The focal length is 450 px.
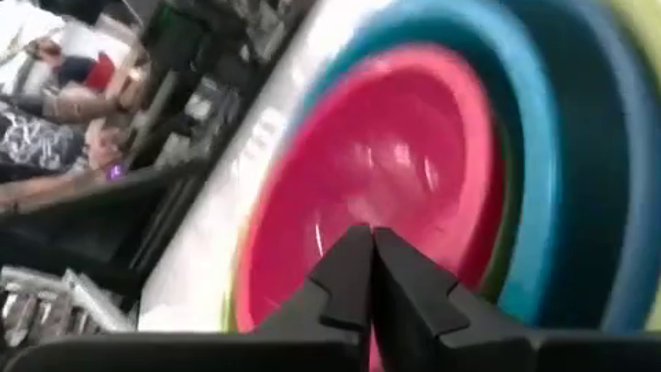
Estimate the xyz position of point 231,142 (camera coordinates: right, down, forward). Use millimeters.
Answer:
(-140, -63, 627)

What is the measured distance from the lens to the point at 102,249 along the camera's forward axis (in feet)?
2.101

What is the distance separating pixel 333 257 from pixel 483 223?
0.036 metres

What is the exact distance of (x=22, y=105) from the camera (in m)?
1.167

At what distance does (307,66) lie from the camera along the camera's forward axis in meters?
0.530

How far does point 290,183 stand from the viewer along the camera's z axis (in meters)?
0.183

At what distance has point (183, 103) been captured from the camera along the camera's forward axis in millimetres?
888

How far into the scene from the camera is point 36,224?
577mm

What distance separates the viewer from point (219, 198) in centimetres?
57.0

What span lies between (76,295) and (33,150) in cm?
68.4

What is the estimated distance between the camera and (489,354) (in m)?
0.047

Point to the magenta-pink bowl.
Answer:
(395, 165)

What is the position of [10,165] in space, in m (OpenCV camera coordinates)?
(-0.755, -0.049, 1.033)

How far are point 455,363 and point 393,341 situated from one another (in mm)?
26

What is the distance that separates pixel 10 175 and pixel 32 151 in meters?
0.091

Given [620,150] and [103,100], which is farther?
[103,100]

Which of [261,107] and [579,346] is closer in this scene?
[579,346]

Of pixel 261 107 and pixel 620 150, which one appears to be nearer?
pixel 620 150
